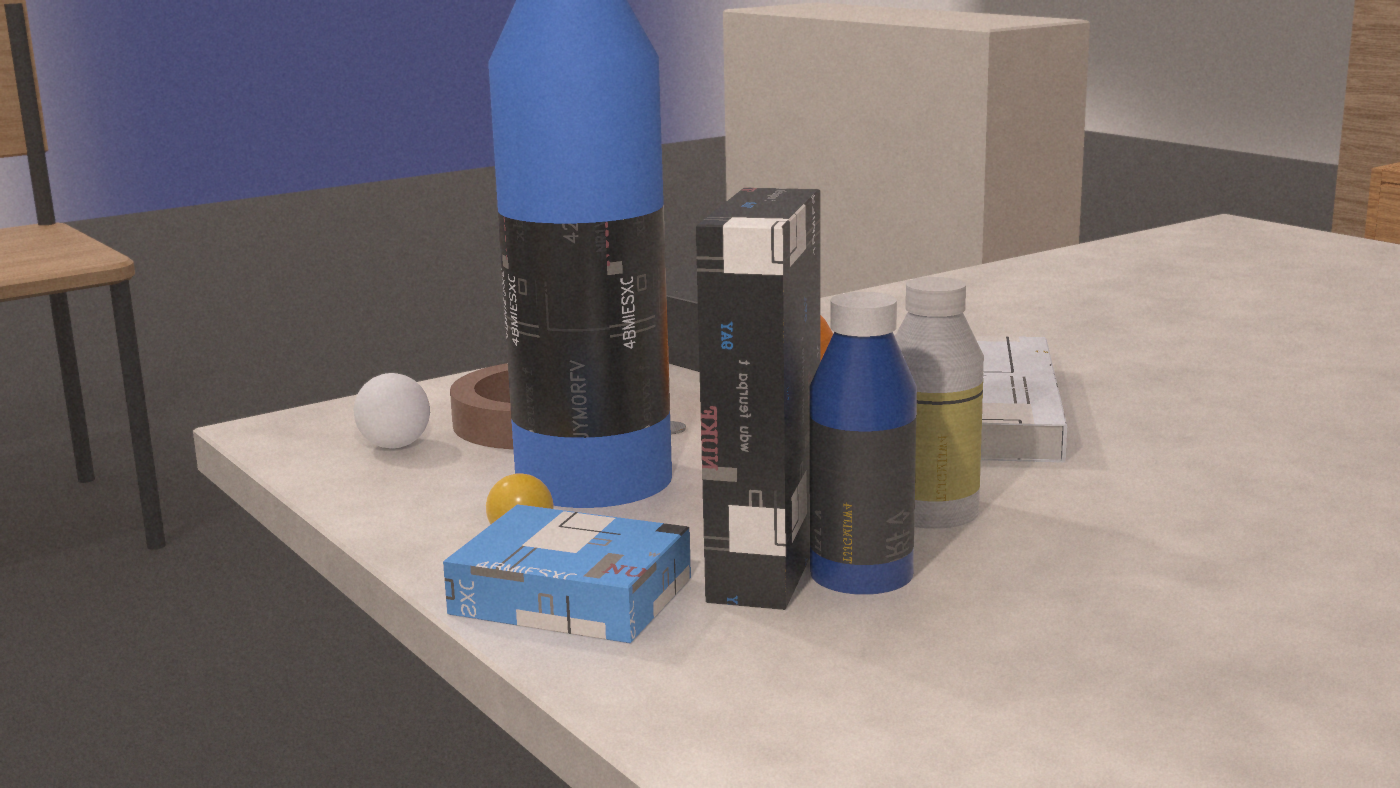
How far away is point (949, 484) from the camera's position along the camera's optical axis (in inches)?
31.22

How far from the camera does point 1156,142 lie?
602.3cm

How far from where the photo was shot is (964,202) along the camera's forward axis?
2.499 meters

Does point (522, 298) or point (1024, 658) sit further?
point (522, 298)

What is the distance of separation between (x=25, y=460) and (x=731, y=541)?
2.499 m

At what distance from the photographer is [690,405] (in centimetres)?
100.1

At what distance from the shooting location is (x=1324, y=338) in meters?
1.111

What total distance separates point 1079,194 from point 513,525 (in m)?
2.015

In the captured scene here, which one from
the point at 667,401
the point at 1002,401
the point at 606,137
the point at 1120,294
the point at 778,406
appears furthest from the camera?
the point at 1120,294

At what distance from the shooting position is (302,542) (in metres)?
0.848

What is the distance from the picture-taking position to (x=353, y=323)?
3.742 meters

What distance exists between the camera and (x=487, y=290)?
402.3cm

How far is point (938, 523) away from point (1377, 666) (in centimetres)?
22.4

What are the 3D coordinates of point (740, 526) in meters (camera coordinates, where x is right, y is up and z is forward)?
(0.018, -0.060, 0.706)

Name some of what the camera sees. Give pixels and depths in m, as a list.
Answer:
- bottle [944,401]: 0.779 m
- box [569,572]: 0.692 m

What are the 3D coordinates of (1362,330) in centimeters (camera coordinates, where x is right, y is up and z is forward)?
(47.8, 4.6, 112.8)

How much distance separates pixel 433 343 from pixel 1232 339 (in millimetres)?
2636

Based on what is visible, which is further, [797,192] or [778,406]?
[797,192]
